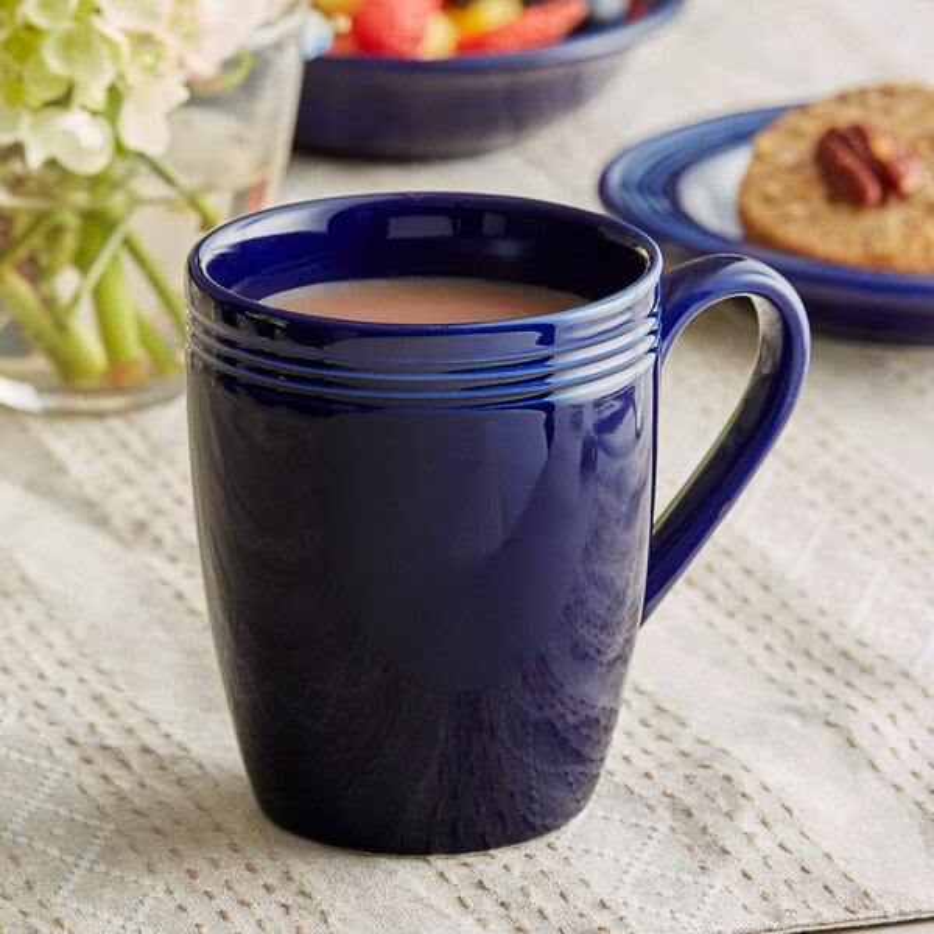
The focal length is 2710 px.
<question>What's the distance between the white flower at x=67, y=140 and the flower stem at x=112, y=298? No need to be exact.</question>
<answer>7 cm</answer>
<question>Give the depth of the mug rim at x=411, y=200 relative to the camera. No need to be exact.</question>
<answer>50 cm</answer>
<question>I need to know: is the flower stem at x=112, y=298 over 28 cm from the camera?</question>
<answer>Yes</answer>
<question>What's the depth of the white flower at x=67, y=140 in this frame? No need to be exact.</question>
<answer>63 cm</answer>
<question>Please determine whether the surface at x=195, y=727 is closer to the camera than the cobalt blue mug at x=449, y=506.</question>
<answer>No</answer>
